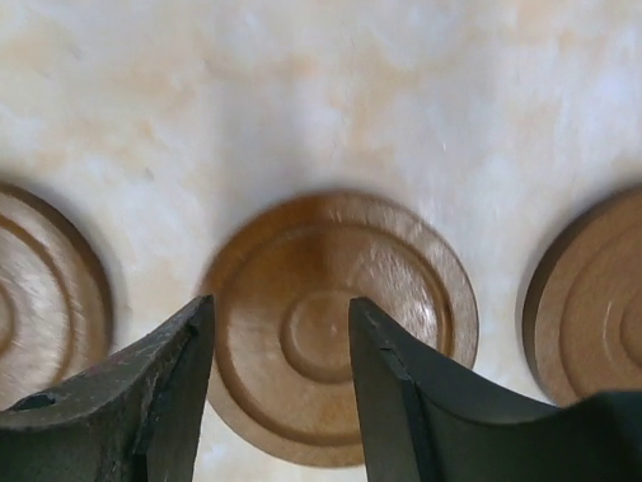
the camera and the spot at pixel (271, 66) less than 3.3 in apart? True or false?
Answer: False
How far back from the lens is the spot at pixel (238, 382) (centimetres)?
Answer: Roughly 19.2 cm.
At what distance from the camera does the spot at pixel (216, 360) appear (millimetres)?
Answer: It's roughly 189 mm from the lens.
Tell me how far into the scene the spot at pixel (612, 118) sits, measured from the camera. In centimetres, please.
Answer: The depth is 18.9 cm.
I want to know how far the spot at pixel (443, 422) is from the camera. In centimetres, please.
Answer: 6.2 cm.
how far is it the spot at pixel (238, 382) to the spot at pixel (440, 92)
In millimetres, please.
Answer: Estimated: 133 mm.
